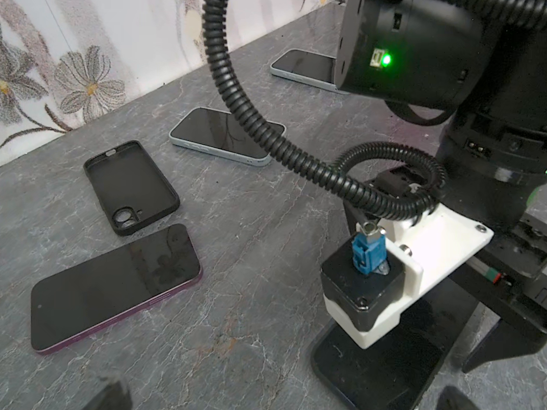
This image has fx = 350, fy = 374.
In a per-half count of items, which half's total, left or right, does the purple phone add to?
left
Measuring the gap starting at the purple phone and ending at the gripper, which direction would the ruler point, from the camera's view, right or left?
right
